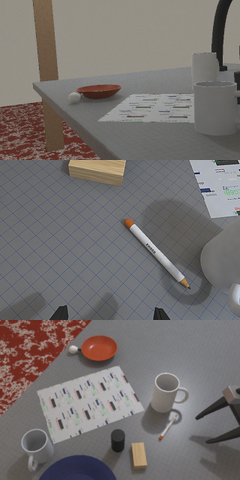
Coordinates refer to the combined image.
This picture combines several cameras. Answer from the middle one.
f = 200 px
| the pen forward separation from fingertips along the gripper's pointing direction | 3.1 in. |
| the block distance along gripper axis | 5.8 in. |
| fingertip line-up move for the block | 0.7 in to the left, then 3.4 in up. |
